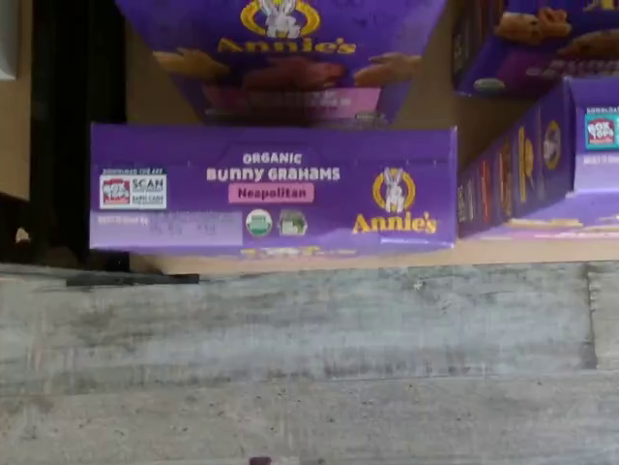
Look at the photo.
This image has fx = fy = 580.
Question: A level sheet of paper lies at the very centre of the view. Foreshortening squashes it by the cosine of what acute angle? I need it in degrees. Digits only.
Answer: 8

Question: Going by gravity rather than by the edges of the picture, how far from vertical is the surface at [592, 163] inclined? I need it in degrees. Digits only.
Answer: 80

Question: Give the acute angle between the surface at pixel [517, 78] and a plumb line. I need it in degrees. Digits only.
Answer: 1

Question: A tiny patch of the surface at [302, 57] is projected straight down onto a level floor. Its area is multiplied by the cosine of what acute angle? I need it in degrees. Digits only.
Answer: 89

